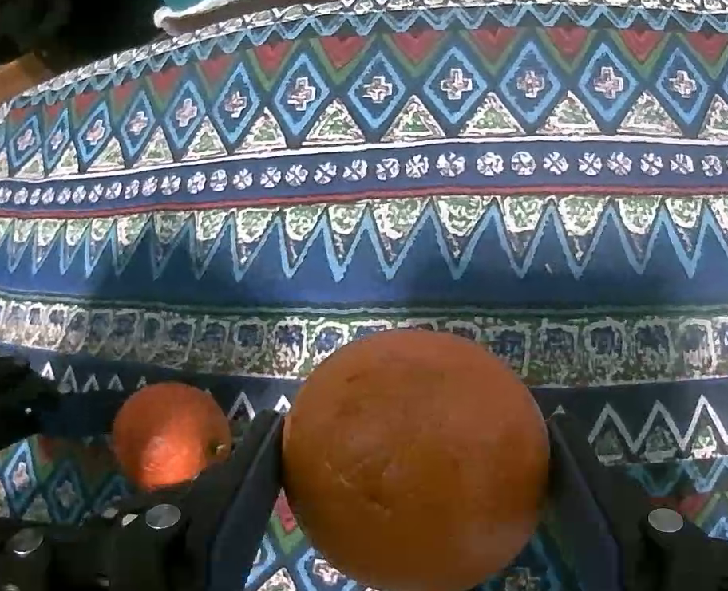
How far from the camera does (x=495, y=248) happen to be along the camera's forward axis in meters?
0.19

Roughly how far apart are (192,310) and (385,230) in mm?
96

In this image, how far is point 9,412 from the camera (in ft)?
0.48

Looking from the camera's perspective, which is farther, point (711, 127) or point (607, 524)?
point (711, 127)

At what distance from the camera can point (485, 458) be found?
8.9 centimetres

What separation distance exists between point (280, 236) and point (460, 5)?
14.2cm

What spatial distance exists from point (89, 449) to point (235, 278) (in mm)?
116

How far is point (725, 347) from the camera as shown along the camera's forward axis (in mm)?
149

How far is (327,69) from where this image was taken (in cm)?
22.2

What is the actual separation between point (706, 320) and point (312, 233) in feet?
0.55

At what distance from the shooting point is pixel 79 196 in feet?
0.85

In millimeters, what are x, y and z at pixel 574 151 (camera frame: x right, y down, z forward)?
(89, -62, 191)

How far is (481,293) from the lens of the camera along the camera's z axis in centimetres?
18.8

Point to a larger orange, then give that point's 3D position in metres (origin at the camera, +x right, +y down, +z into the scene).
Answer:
(416,461), at (0.010, 0.032, 0.090)

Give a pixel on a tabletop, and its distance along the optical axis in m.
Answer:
[593,260], 0.178 m

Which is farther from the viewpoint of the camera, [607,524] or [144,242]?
[144,242]

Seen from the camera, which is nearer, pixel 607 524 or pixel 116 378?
pixel 607 524

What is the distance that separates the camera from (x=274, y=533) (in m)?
0.18

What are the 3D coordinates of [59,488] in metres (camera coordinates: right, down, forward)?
(-0.161, 0.098, 0.206)
